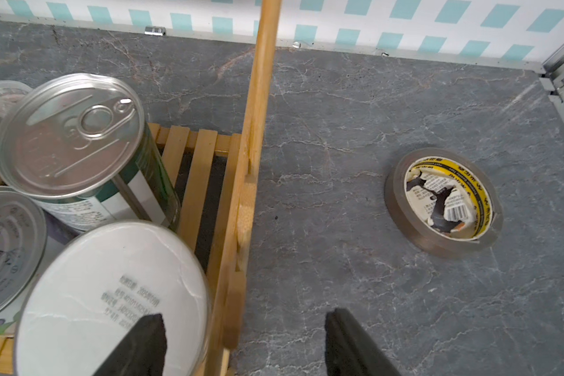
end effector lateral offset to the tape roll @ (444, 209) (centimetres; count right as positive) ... 19.6
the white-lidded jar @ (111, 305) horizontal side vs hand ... left
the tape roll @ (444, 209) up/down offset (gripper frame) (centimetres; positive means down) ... 7.7
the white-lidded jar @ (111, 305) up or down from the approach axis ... down
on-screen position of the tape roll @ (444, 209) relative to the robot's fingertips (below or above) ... above
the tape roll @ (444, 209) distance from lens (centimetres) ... 29.3
